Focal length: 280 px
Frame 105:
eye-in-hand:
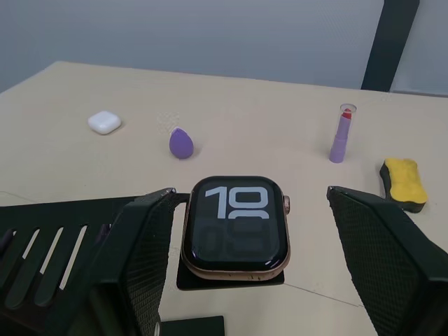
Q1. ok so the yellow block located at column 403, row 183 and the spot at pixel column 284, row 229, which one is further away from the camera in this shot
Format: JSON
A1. {"value": "yellow block located at column 403, row 183"}

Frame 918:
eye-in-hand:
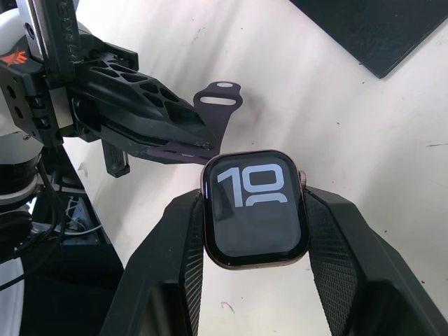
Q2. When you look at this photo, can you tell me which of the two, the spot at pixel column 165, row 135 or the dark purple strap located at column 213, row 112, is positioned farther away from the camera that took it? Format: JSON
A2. {"value": "dark purple strap located at column 213, row 112"}

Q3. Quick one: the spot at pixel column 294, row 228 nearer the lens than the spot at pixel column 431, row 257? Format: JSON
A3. {"value": true}

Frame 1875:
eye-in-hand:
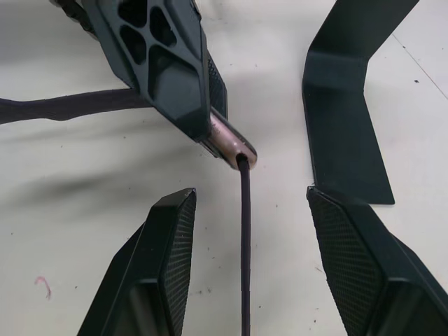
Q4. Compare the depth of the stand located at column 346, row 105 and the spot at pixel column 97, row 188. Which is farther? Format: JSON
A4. {"value": "stand located at column 346, row 105"}

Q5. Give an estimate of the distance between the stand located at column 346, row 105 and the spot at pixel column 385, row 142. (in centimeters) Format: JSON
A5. {"value_cm": 4.2}

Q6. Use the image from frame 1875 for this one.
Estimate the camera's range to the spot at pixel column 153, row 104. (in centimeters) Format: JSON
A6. {"value_cm": 7.3}

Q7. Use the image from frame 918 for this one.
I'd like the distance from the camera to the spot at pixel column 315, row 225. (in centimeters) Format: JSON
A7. {"value_cm": 8.6}

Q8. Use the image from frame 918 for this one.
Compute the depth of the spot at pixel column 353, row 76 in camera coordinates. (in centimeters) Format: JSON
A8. {"value_cm": 14.6}

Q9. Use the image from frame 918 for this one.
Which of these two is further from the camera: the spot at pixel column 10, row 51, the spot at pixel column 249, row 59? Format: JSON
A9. {"value": "spot at pixel column 249, row 59"}

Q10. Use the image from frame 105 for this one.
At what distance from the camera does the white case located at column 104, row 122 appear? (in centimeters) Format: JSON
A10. {"value_cm": 47.8}

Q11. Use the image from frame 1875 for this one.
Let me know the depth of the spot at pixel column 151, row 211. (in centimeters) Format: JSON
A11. {"value_cm": 7.6}

